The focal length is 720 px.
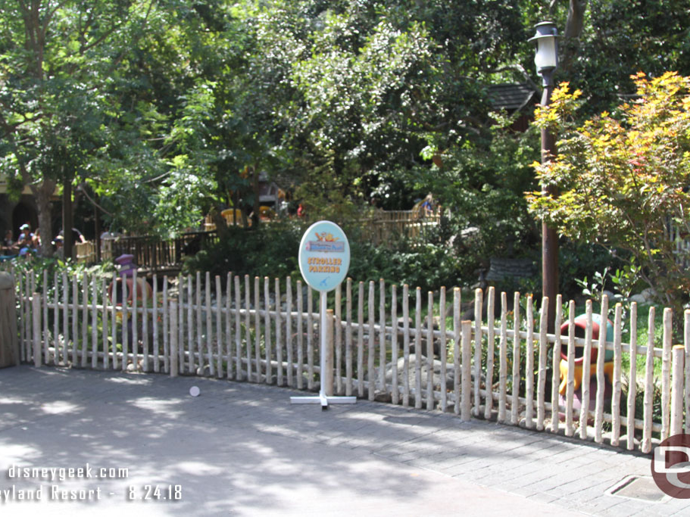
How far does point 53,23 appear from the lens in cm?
1154

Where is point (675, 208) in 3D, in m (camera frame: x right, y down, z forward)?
(2.80, -0.42, 6.10)

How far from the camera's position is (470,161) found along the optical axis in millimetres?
11357

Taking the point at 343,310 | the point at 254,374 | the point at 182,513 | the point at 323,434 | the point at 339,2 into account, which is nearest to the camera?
the point at 182,513

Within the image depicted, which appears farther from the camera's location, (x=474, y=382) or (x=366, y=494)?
(x=474, y=382)

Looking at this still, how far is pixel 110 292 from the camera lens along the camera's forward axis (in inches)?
481

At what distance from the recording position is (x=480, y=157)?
11546 mm

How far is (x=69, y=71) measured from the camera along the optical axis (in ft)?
37.3

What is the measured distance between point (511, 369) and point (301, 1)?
9885mm

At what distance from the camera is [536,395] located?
23.0 ft

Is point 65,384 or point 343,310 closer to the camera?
point 65,384

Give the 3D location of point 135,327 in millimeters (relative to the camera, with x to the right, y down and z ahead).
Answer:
(-2593, 852, 8818)

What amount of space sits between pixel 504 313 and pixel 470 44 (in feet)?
24.1

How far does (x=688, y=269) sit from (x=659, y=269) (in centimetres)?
37

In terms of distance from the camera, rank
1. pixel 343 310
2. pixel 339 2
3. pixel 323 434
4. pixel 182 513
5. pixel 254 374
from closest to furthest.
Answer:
pixel 182 513 → pixel 323 434 → pixel 254 374 → pixel 343 310 → pixel 339 2

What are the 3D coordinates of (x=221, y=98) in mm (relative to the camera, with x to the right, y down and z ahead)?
(-2570, -3343, 14873)

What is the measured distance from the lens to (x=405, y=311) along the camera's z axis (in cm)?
691

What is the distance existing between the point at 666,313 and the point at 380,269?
284 inches

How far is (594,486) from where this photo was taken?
17.0 feet

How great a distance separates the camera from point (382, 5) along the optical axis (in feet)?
41.7

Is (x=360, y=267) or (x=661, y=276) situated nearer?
(x=661, y=276)

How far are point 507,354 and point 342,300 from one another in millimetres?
4284

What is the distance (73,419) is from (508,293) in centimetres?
669
